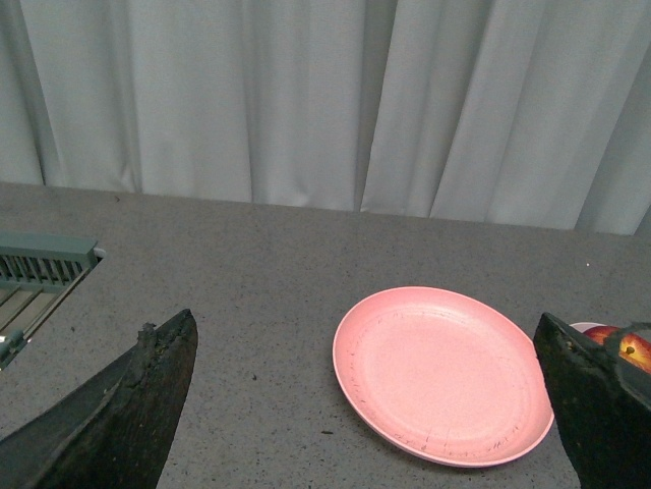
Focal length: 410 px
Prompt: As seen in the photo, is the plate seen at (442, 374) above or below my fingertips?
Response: below

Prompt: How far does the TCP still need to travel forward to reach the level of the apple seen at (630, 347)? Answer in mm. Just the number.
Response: 208

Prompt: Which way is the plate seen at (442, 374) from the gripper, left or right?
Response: right

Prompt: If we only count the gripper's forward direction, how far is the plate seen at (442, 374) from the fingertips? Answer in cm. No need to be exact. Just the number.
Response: 23

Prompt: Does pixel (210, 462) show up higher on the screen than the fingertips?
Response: no

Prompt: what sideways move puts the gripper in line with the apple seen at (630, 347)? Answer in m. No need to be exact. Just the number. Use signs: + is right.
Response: 0.28

